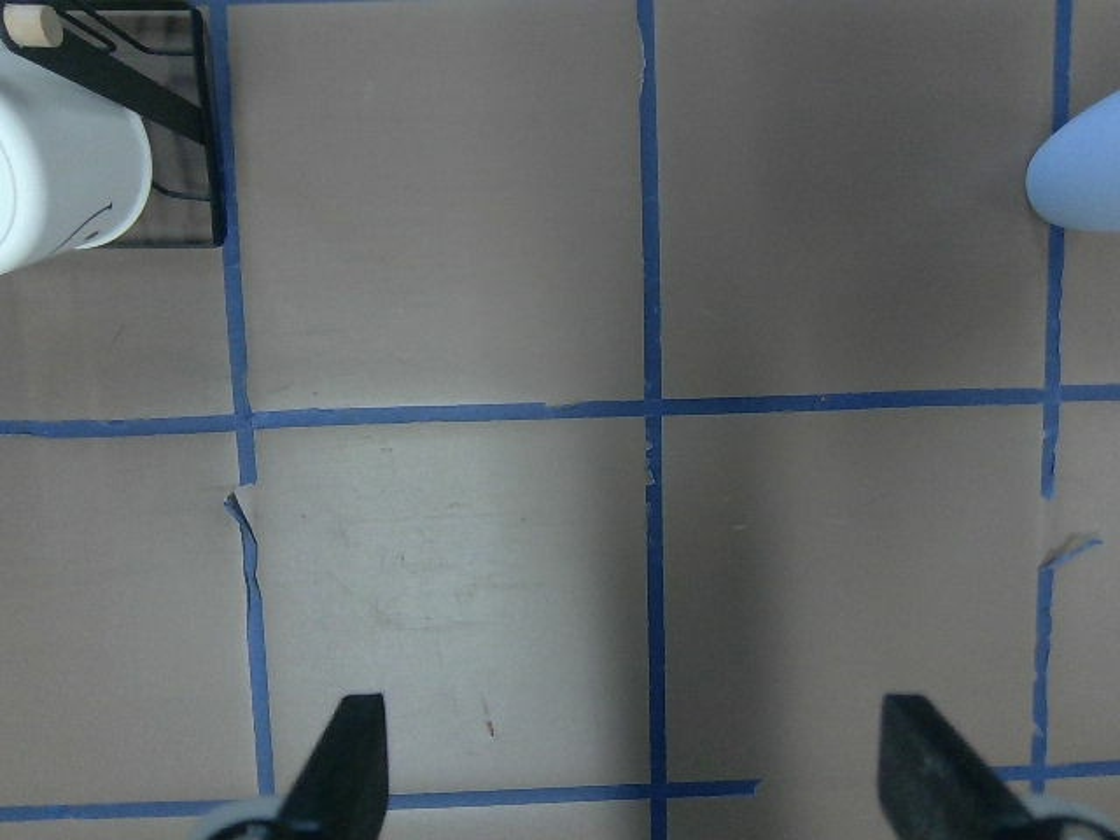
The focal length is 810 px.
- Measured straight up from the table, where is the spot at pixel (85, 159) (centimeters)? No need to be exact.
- 12 centimetres
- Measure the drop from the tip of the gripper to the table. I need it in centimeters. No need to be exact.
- 33 centimetres
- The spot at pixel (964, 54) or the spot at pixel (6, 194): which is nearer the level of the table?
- the spot at pixel (964, 54)
